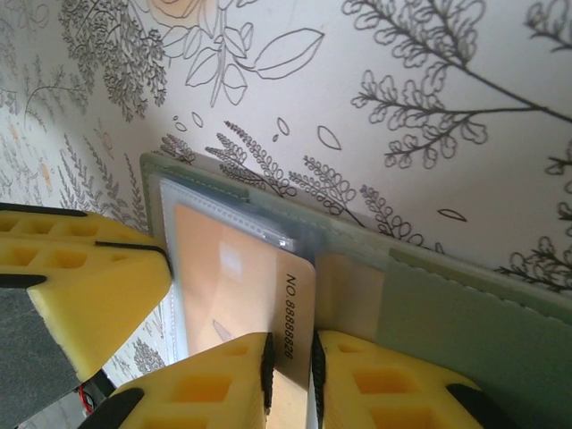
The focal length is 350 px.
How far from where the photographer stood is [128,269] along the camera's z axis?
4.25 inches

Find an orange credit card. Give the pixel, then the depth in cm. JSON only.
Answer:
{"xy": [233, 278], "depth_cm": 10.4}

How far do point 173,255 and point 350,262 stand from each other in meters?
0.07

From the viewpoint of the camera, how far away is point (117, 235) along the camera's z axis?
12.3 cm

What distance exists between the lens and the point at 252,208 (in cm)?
9.6

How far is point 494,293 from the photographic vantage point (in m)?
0.06

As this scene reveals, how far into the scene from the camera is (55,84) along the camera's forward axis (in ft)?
0.58

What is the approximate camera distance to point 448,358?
7.0 centimetres

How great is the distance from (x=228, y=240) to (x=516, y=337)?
7.2 centimetres

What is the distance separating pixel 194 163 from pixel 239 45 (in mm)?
42

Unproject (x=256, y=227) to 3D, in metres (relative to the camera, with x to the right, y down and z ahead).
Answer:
(-0.009, 0.003, 0.092)

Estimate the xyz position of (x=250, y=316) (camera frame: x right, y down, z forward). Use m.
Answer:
(-0.011, 0.030, 0.103)

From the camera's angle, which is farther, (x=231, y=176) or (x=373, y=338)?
(x=231, y=176)

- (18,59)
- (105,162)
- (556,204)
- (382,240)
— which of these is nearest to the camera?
(556,204)

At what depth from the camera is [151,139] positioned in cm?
12.7

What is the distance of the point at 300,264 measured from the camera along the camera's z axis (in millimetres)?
83

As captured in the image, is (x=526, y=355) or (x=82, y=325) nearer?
(x=526, y=355)

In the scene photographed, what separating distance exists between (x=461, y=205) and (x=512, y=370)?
32 mm
